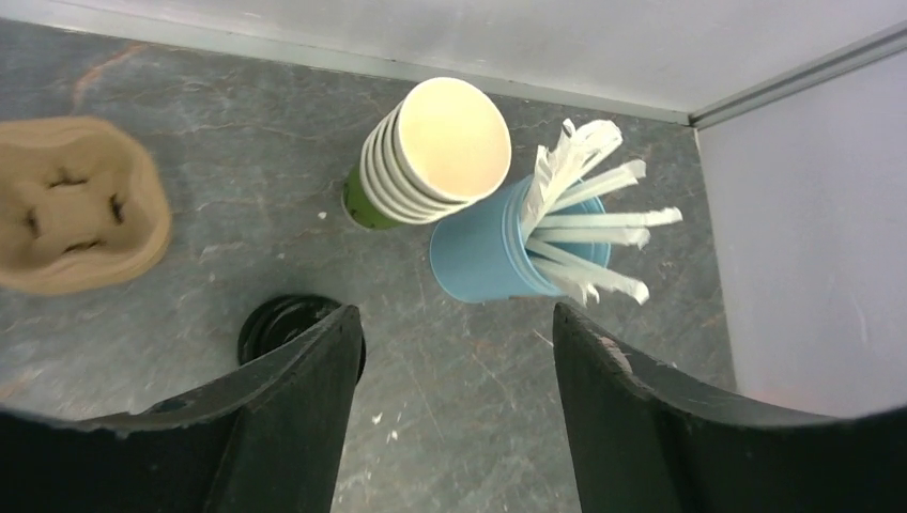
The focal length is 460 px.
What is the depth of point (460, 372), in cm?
49.7
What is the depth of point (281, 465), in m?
0.083
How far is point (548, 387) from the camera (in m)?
0.552
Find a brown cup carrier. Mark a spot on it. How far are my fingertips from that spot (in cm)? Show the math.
Where the fingertips would meet: pixel (455, 315), depth ≈ 14.9 cm
Brown cup carrier: pixel (83, 202), depth ≈ 32.4 cm
Ahead = object depth − fingertip depth = 32.4 − 14.9 = 17.5 cm
Right of the fingertips ≈ -26.5 cm
Down from the fingertips ≈ -5.8 cm
Distance = √(ahead² + right² + down²) = √(17.5² + (-26.5)² + (-5.8)²) = 32.3 cm
